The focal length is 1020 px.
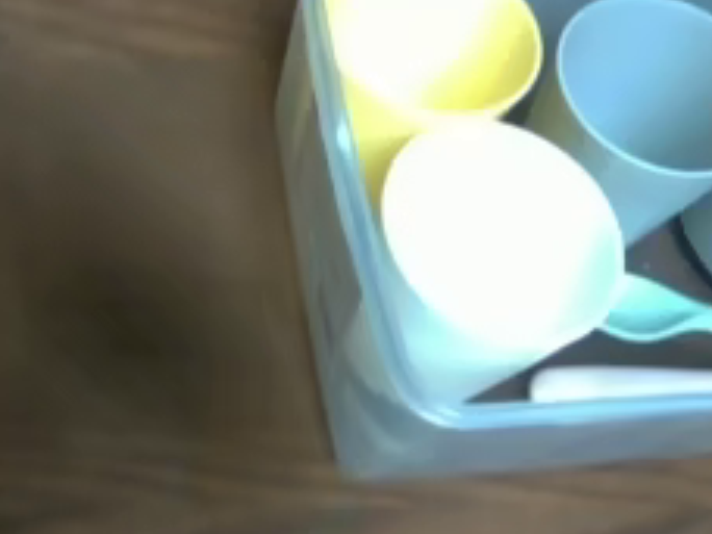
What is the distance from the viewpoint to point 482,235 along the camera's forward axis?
1.015ft

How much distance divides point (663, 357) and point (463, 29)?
151 millimetres

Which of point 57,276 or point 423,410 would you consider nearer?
point 423,410

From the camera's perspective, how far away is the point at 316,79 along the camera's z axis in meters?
0.307

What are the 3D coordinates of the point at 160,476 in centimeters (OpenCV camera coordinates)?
(-6.6, 7.0, 33.6)

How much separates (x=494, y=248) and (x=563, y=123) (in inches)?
2.49

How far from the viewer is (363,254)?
0.935ft

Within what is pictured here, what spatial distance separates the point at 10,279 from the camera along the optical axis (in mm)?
351

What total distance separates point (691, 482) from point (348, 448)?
0.444ft

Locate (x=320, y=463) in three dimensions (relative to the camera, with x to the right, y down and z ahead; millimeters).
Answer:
(-14, 67, 354)

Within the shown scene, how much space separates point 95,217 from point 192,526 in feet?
0.392

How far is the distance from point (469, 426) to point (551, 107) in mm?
131

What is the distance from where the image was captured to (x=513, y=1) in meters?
0.357

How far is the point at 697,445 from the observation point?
37.8 centimetres

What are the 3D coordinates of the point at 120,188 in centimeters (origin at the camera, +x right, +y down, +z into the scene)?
(-9.1, -3.0, 38.1)

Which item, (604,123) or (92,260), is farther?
(604,123)

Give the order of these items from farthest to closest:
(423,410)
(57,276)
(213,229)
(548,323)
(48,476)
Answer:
(213,229), (57,276), (48,476), (548,323), (423,410)

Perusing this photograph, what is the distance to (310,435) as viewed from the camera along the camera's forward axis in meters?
0.358

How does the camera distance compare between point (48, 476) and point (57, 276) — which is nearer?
point (48, 476)

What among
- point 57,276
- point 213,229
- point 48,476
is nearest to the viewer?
point 48,476

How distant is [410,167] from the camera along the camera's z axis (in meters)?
0.313

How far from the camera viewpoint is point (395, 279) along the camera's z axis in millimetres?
294

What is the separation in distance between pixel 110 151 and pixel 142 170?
0.014m
